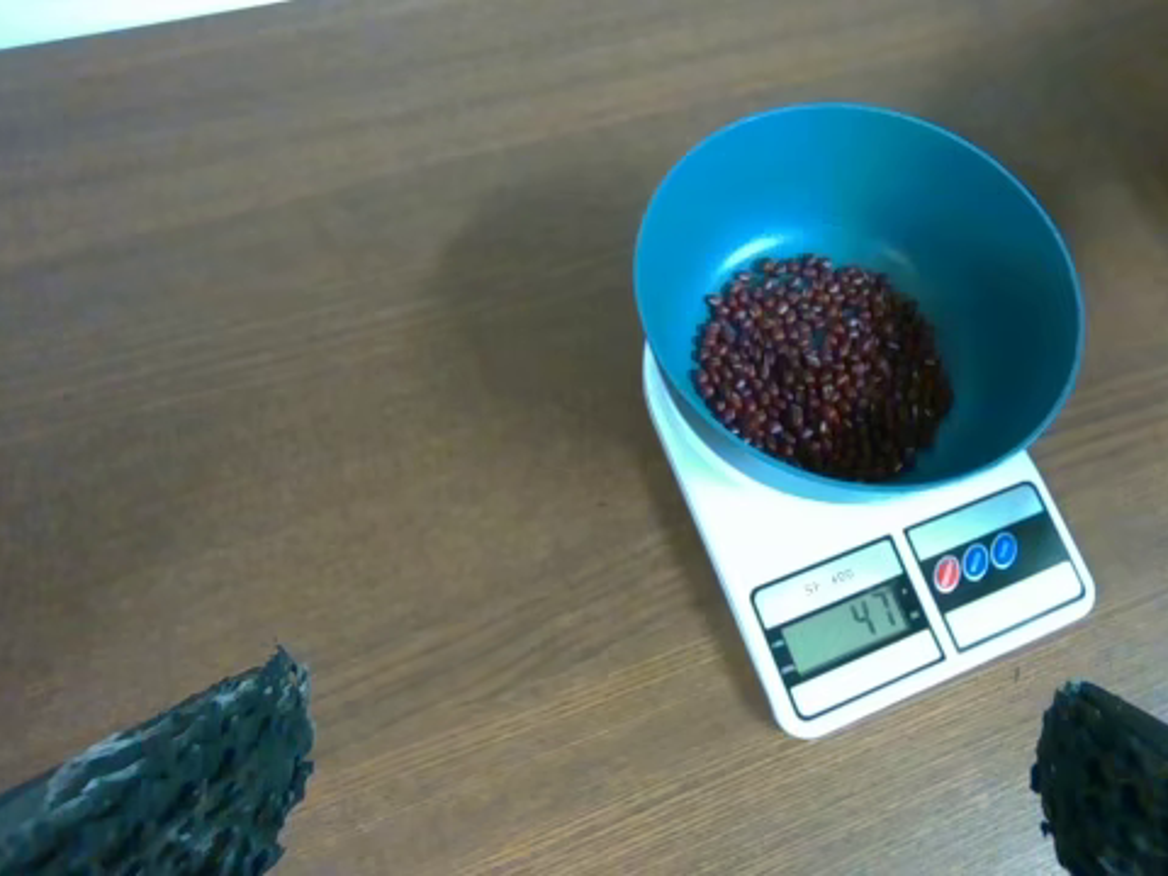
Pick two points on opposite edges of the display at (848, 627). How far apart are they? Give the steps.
Real size ≈ 5.0 cm
Edge pixels: (792, 652), (899, 605)
Apparent size = √((899 − 792)² + (652 − 605)²) = 117 px
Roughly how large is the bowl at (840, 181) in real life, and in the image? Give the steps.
Real size ≈ 16.5 cm
Edge pixels: (659, 363), (1056, 230)
Apparent size = √((1056 − 659)² + (363 − 230)²) = 419 px
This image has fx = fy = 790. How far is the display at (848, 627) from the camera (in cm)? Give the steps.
Distance from the camera = focal length × real size ÷ apparent size = 790 × 5.0 ÷ 117 = 33.8 cm
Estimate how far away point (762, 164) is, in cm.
33.8
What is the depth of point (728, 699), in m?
0.327
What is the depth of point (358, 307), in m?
0.387
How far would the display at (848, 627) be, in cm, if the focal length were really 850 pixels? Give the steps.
Distance from the camera = focal length × real size ÷ apparent size = 850 × 5.0 ÷ 117 = 36.3 cm
